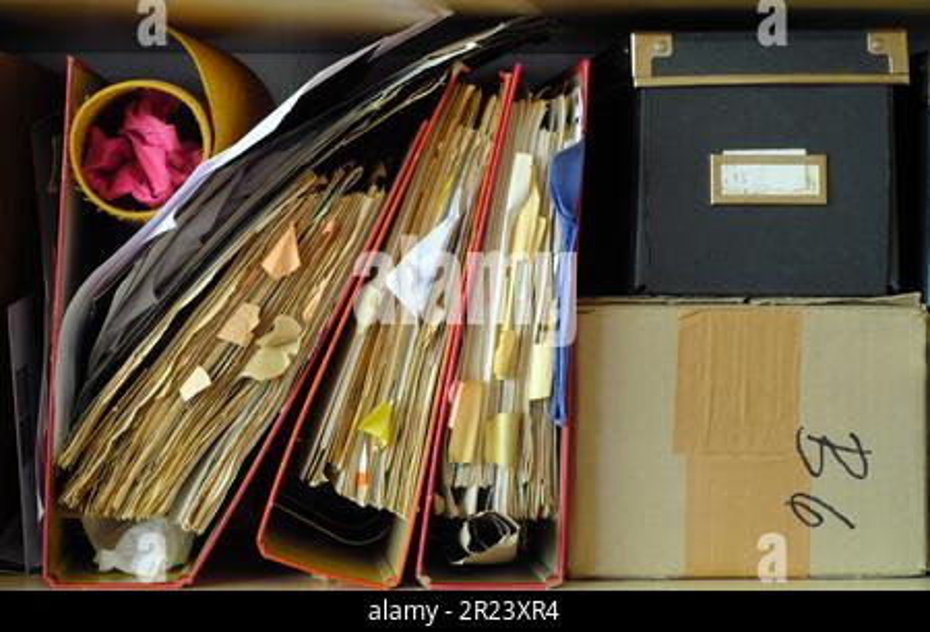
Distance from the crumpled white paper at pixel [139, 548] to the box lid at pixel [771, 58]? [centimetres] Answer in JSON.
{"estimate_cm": 48.3}
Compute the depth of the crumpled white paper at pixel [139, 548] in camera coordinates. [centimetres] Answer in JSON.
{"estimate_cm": 99.6}
